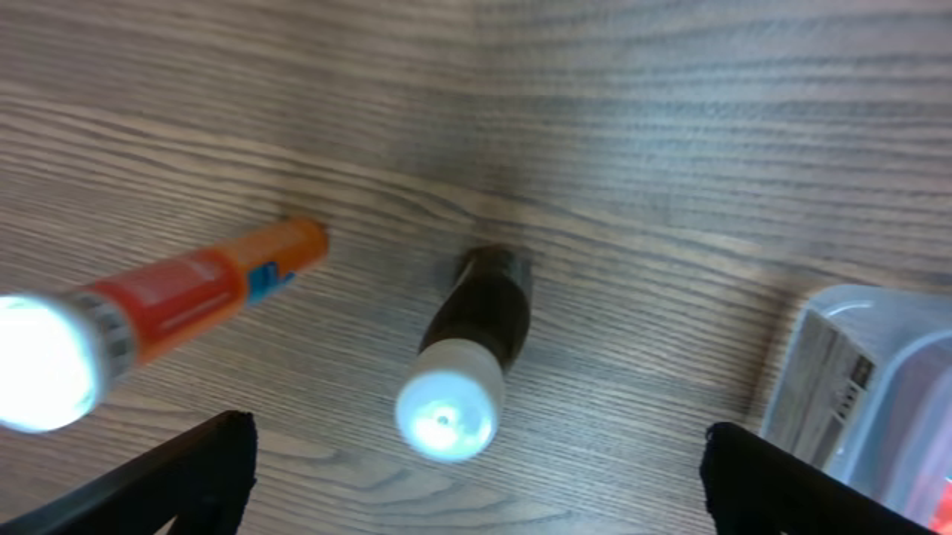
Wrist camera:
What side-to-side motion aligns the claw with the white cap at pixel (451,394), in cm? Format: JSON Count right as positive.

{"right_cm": -0.6}

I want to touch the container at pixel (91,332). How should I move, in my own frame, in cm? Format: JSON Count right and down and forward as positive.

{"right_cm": -9.1, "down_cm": -0.9, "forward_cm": 2.4}

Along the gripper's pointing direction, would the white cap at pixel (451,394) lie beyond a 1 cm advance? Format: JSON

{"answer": true}

